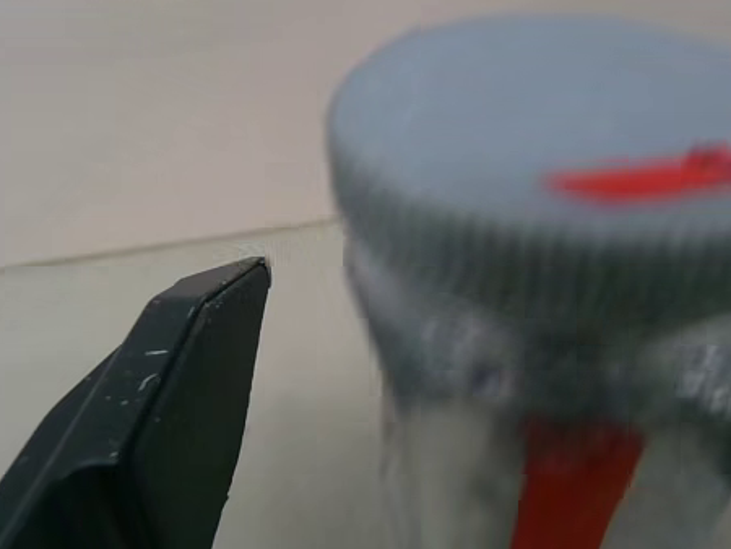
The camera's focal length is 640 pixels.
Prompt: What's the distance from my viewpoint to the spot at x=205, y=364?
[a] 7.5 cm [b] 15.9 cm
Response: a

Prompt: What's the distance from my viewpoint to the spot at x=117, y=363?
[a] 1.4 cm [b] 0.7 cm [c] 3.2 cm [d] 7.0 cm
Response: d

Prompt: What's the distance from my viewpoint to the spot at x=99, y=462?
[a] 1.4 cm [b] 6.0 cm [c] 2.9 cm
Response: b

Prompt: What's the distance from my viewpoint to the spot at x=228, y=322?
[a] 22.7 cm [b] 13.7 cm [c] 8.3 cm [d] 5.0 cm
Response: c

Prompt: What's the distance from my viewpoint to the spot at x=228, y=453?
[a] 1.8 cm [b] 0.8 cm [c] 3.8 cm [d] 8.3 cm
Response: d

Prompt: What's the distance from my viewpoint to the spot at x=244, y=335?
[a] 3.6 cm [b] 5.7 cm [c] 9.0 cm [d] 2.3 cm
Response: c

Prompt: Report the depth value at the spot at x=106, y=392.
[a] 1.9 cm [b] 3.6 cm [c] 6.7 cm
Response: c

Prompt: what is distance between the spot at x=228, y=453 and the spot at x=205, y=364
Give it in centimeters.
Response: 1.5 cm

